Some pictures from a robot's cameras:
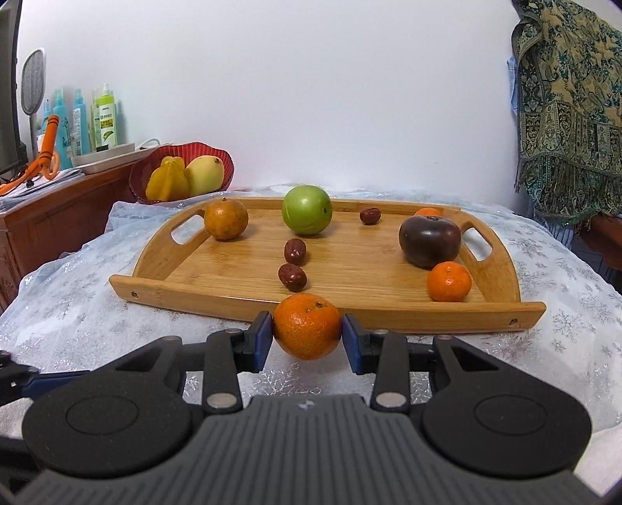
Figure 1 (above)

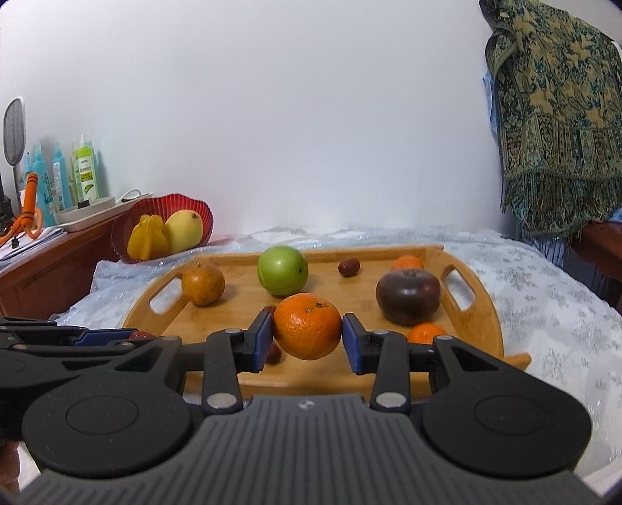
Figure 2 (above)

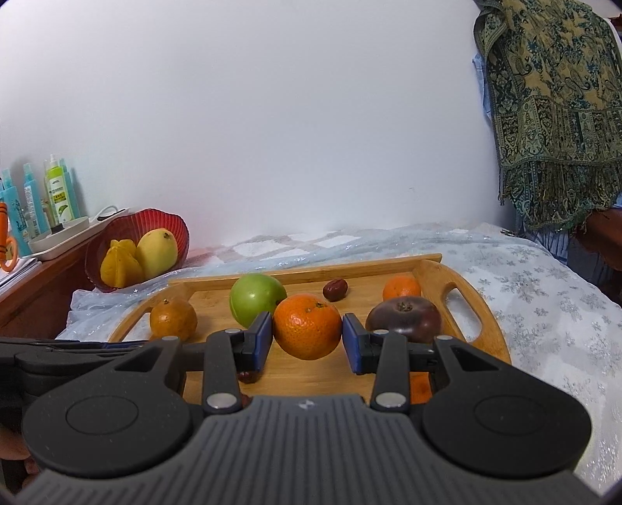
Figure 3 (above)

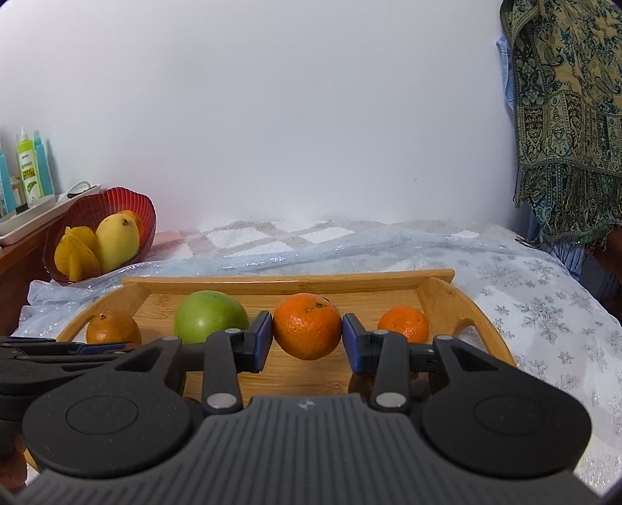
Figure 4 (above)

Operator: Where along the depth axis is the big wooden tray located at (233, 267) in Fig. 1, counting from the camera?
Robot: Approx. 0.282 m
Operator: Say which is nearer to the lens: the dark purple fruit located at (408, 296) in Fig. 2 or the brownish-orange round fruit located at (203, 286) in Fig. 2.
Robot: The dark purple fruit
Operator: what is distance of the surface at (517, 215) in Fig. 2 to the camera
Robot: Approx. 0.499 m
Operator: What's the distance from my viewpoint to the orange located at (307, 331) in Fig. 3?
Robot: Approx. 0.133 m
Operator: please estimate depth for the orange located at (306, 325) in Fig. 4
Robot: Approx. 0.133 m
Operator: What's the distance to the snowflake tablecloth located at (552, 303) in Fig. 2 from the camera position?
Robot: Approx. 0.261 m
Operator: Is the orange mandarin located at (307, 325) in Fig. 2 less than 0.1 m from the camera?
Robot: No
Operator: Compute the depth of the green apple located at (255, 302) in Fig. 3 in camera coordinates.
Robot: Approx. 0.266 m
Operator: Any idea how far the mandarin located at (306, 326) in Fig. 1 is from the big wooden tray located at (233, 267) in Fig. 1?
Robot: Approx. 0.169 m
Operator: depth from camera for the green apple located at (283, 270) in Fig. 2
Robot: Approx. 0.313 m
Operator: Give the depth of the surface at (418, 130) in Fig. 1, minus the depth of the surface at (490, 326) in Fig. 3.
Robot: 0.435 m
